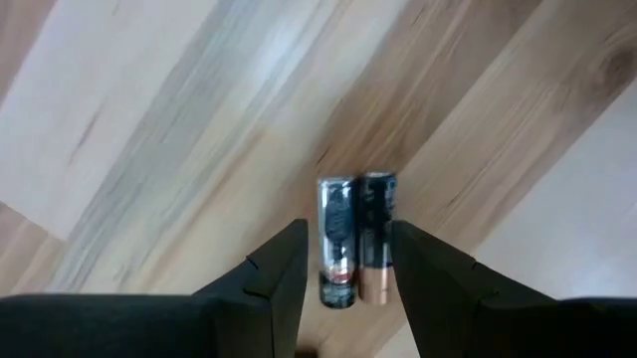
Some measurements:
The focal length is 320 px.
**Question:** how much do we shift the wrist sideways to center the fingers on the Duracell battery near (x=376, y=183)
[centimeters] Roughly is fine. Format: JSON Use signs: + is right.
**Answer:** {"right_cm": 1}

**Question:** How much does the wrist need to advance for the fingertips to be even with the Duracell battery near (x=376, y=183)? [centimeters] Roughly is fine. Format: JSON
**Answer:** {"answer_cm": 1}

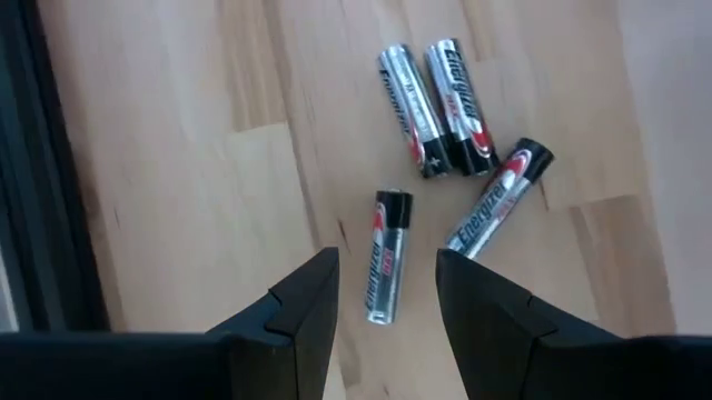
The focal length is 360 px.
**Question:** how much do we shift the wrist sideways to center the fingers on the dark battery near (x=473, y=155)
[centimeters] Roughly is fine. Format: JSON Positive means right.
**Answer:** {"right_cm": 3}

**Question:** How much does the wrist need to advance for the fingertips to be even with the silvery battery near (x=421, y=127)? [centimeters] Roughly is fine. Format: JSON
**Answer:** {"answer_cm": 4}

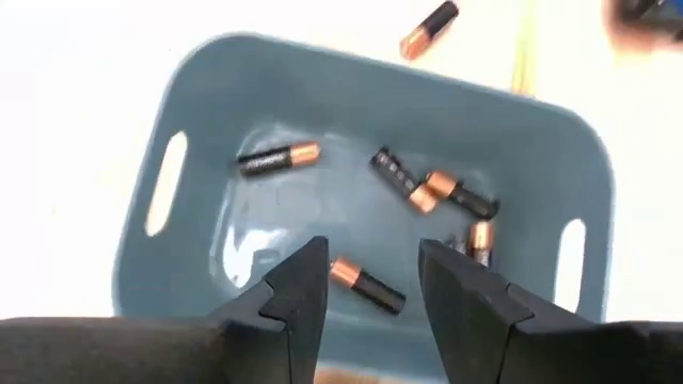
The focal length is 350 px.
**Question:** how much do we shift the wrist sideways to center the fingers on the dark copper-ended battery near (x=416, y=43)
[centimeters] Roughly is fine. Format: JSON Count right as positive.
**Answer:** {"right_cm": 4}

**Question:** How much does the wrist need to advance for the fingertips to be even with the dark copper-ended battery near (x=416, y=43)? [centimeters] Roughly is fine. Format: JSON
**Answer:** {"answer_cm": 15}

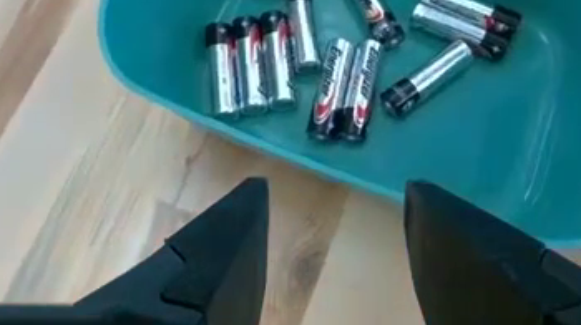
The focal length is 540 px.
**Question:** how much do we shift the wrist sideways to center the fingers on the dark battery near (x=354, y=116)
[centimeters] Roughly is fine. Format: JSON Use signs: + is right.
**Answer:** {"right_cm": 2}

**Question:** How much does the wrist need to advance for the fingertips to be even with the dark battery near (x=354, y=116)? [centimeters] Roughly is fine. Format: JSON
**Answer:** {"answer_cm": 14}

